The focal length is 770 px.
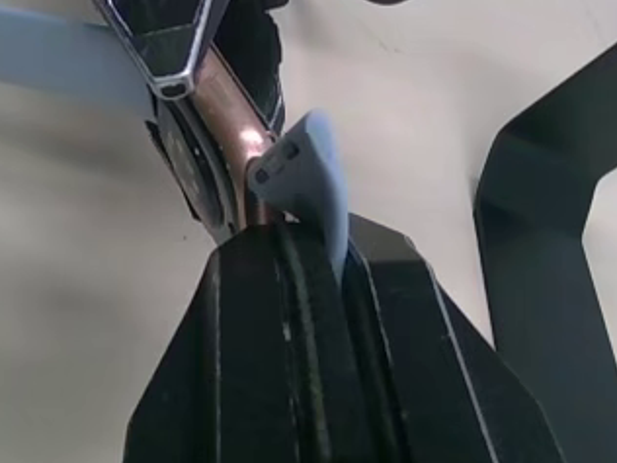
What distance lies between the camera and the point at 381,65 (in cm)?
30.0

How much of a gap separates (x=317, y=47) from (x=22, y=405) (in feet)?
0.566

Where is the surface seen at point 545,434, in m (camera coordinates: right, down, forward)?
(0.019, 0.016, 0.066)

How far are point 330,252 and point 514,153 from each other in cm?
22.4

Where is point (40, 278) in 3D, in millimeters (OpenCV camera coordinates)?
(-63, 11, 177)

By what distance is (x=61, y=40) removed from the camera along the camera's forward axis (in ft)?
0.359

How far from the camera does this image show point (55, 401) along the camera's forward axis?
0.166 metres

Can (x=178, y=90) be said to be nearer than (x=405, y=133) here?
Yes

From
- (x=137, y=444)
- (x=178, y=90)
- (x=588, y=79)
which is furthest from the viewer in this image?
(x=588, y=79)

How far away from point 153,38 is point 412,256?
0.150 feet

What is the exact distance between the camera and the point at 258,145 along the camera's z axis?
9.7cm

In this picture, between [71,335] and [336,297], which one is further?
[71,335]

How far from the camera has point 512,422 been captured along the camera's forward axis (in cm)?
6.6

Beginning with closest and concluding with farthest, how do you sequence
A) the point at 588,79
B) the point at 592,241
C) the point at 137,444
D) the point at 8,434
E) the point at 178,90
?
the point at 137,444
the point at 178,90
the point at 8,434
the point at 588,79
the point at 592,241

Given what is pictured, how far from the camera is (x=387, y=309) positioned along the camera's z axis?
72mm

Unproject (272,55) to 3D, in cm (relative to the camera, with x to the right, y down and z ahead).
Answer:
(-0.8, -3.9, 17.0)

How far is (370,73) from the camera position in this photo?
11.58 inches

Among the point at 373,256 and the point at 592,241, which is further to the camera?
the point at 592,241

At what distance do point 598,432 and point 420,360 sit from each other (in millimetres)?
221

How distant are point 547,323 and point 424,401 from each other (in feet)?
0.744

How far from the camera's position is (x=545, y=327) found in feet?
0.909

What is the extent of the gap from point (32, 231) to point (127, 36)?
0.096 meters

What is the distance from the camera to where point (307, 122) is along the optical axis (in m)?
0.081
